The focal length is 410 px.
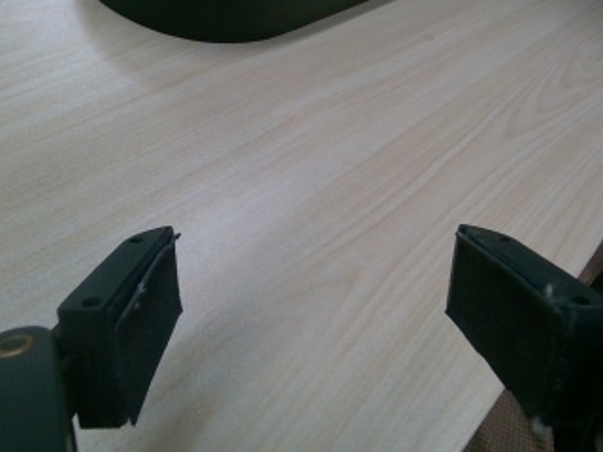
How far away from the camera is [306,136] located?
0.645ft

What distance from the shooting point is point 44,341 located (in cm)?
6.0

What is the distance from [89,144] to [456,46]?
0.760 ft

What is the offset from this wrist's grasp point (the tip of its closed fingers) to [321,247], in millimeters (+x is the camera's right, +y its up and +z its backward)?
(6, -1, -56)

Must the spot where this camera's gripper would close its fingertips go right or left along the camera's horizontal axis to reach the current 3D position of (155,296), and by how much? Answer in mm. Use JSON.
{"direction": "left", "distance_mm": 32}

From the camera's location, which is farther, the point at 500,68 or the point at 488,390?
the point at 500,68

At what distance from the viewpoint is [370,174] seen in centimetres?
19.7

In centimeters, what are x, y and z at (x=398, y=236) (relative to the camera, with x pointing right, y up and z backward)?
(4.3, -0.5, -18.4)

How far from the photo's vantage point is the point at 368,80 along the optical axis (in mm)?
229

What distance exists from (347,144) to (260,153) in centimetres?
4.5

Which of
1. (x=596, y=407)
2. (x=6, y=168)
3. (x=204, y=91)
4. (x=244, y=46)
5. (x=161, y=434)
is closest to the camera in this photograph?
(x=596, y=407)

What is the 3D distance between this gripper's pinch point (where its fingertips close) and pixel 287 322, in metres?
0.05

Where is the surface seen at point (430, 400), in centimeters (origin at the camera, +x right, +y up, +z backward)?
(4.7, -6.4, -15.3)

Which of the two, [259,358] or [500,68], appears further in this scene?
[500,68]

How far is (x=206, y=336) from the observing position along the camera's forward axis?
140mm

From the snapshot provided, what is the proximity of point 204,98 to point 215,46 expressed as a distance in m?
0.04

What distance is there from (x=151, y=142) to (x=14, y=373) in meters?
0.13

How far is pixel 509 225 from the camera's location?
8.13 inches

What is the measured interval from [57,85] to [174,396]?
139 millimetres

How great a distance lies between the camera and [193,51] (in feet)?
0.66

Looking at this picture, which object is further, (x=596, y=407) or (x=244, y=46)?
(x=244, y=46)

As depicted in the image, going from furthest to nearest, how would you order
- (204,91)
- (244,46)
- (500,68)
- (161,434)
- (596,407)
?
1. (500,68)
2. (244,46)
3. (204,91)
4. (161,434)
5. (596,407)

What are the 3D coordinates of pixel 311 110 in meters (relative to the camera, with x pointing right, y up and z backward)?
(0.005, 0.058, -0.206)

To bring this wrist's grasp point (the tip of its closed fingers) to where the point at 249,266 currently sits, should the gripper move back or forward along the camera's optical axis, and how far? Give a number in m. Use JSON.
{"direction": "forward", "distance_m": 0.043}

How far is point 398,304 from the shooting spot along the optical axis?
0.551 feet

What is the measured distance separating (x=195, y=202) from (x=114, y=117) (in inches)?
2.10

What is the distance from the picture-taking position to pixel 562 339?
70mm
